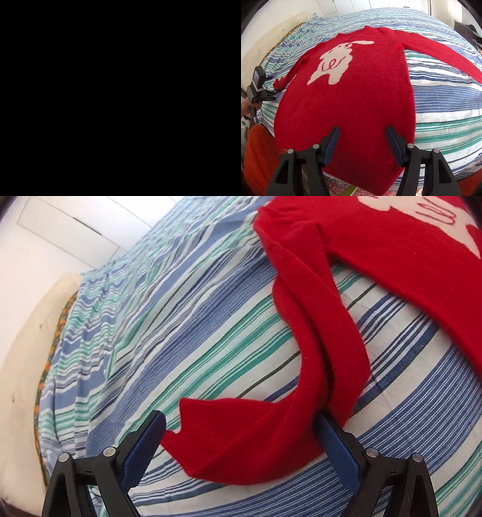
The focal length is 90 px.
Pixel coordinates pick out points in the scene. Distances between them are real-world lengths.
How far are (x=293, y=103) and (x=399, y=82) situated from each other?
0.790ft

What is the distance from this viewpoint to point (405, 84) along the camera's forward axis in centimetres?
13.5

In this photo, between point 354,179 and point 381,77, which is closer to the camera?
point 354,179

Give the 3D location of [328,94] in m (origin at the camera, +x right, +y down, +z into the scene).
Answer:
(-0.062, -0.007, 0.168)

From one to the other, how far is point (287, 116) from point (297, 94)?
6.5 cm

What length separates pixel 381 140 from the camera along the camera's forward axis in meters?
0.105

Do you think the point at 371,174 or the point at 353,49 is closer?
the point at 371,174

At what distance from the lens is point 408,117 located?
0.107m

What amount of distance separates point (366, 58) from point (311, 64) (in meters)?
0.199

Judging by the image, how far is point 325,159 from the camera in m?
0.058

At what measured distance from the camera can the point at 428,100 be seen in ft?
0.385

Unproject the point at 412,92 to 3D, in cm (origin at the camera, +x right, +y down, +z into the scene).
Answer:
(7.6, -1.0, 12.4)

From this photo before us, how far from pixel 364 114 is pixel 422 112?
0.273 ft

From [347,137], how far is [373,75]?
0.111 metres

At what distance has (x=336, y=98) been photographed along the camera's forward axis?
0.516 ft

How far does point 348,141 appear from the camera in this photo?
0.377 feet

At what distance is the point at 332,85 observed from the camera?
0.586 ft

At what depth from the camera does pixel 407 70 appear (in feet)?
0.490

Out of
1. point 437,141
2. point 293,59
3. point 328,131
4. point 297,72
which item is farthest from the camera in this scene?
point 293,59

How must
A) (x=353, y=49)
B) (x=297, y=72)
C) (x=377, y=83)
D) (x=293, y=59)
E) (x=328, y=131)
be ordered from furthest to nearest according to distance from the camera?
(x=293, y=59)
(x=297, y=72)
(x=353, y=49)
(x=377, y=83)
(x=328, y=131)

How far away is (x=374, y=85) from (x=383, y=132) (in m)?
0.076

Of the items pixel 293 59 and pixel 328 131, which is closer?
pixel 328 131

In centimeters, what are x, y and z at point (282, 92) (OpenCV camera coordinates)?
(-31.2, -2.9, 27.2)
